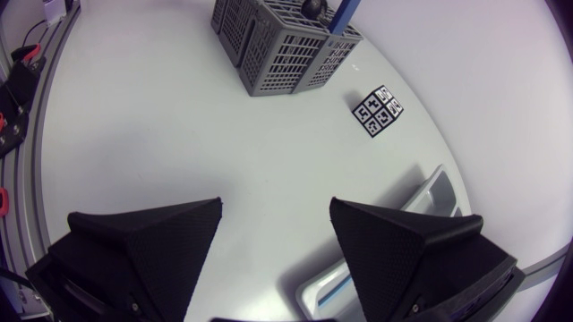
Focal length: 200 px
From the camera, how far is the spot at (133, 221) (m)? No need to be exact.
Maybe 0.05 metres.
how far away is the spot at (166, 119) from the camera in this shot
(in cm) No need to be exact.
It's about 21 centimetres away.
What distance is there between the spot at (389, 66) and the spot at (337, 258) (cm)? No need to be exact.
Around 61 centimetres, point to point.
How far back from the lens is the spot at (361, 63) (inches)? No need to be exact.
18 inches, roughly.
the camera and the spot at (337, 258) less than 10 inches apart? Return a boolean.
True
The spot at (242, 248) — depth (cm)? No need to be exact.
Maybe 18 centimetres.
